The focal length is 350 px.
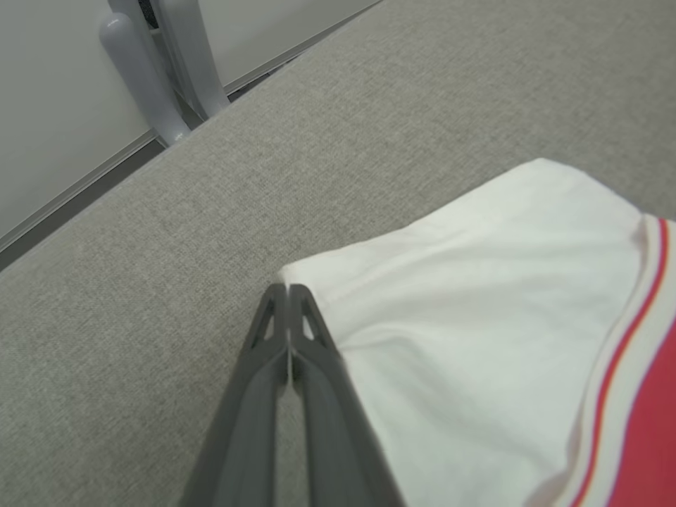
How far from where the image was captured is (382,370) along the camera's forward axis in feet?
0.411

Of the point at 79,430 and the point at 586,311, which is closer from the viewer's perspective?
the point at 79,430

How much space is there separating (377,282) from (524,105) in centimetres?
13.6

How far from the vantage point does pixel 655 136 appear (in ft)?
0.666

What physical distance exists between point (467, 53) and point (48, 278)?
245mm

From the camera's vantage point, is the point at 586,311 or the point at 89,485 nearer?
the point at 89,485

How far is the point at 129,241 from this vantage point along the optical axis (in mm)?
138

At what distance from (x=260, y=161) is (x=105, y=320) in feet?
0.315

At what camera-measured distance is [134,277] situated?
0.432 feet

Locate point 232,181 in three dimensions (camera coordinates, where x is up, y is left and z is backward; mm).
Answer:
(33, 48, -155)

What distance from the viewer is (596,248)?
0.154 metres

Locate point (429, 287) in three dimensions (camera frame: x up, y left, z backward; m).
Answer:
(-0.013, -0.036, -0.139)

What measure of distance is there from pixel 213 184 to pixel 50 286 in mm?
81

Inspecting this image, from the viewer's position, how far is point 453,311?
13.7 centimetres

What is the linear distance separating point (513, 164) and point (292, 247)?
116 millimetres

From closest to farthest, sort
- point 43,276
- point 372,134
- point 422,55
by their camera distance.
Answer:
point 43,276 < point 372,134 < point 422,55

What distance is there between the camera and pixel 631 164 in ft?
0.625

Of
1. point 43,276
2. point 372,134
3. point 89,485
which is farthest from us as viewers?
point 372,134

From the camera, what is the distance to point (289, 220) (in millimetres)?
149

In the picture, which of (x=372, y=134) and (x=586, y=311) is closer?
(x=586, y=311)

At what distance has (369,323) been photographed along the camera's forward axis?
132 millimetres

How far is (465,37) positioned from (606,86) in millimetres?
87

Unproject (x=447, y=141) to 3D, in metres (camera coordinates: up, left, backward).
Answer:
(0.055, -0.054, -0.177)
